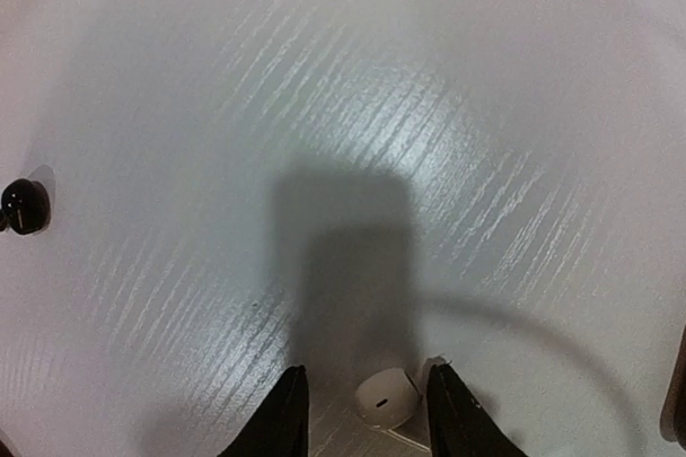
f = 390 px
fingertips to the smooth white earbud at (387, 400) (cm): 0.8
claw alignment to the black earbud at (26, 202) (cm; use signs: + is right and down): [-10.9, -4.4]
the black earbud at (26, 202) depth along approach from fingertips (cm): 1.8
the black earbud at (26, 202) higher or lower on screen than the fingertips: higher
